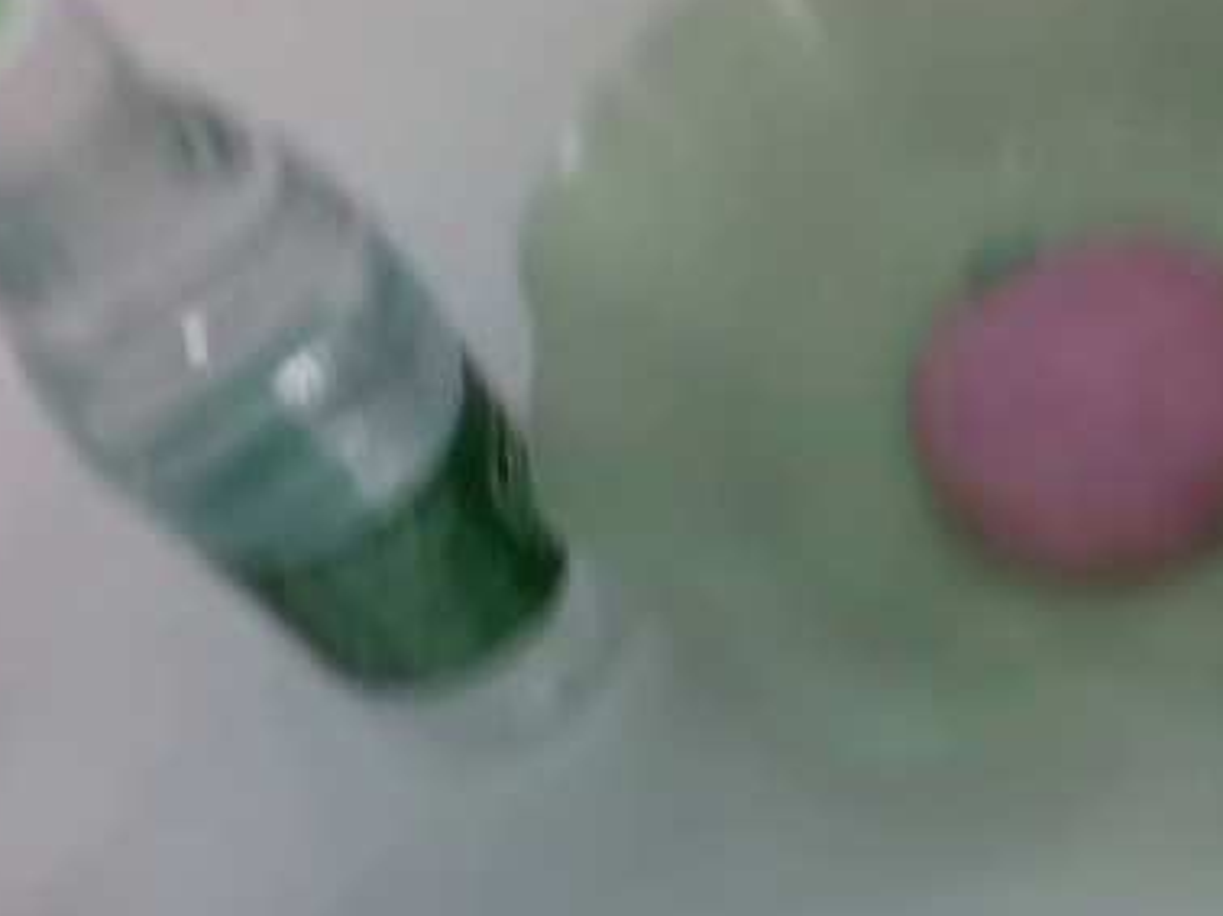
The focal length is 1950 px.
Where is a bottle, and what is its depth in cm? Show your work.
Position in the image: (215, 325)
Opposite edges: (86, 459), (356, 213)
Size in the image = √((356 − 86)² + (459 − 213)²) = 365 px
Actual size ≈ 5.7 cm
Depth = focal length × actual size / size in the image = 1950 × 5.7 / 365 = 30.5 cm
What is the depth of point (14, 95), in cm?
24.6
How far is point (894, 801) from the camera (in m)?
0.364
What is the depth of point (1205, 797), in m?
0.352
